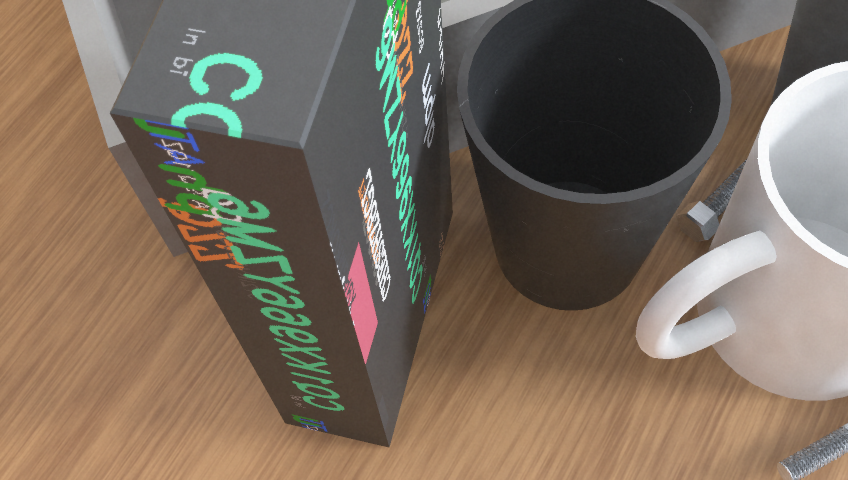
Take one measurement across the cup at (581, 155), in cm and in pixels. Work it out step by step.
Actual size ≈ 6.6 cm
Edges: (471, 155), (710, 155)
Size in the image = 710 - 471 = 239 px
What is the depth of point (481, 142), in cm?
28.3
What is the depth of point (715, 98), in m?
0.29
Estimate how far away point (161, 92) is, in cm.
18.6
